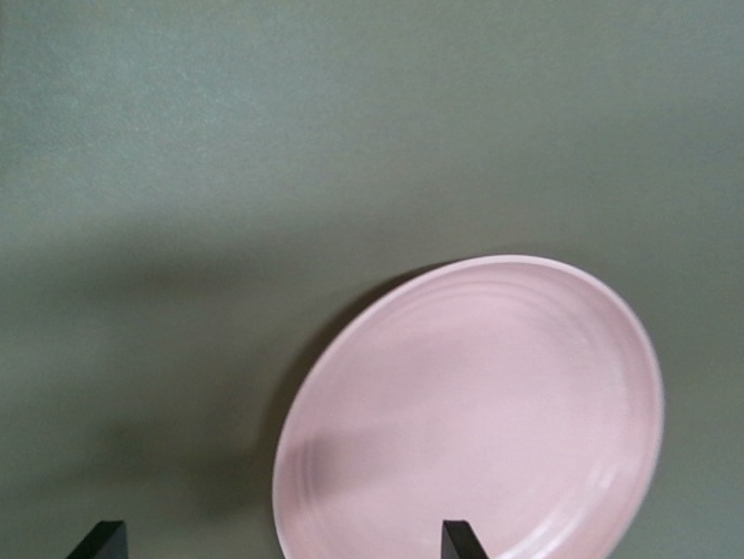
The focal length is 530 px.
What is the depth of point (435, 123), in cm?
22.7
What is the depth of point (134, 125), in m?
0.199
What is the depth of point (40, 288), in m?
0.204
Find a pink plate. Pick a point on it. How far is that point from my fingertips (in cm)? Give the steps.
Where the fingertips would meet: pixel (285, 532), depth ≈ 16.4 cm
Pink plate: pixel (490, 397), depth ≈ 26.5 cm
Ahead = object depth − fingertip depth = 26.5 − 16.4 = 10.1 cm
Right of the fingertips ≈ 9.5 cm
Down from the fingertips ≈ -2.9 cm
Straight-line distance = √(ahead² + right² + down²) = √(10.1² + 9.5² + (-2.9)²) = 14.2 cm
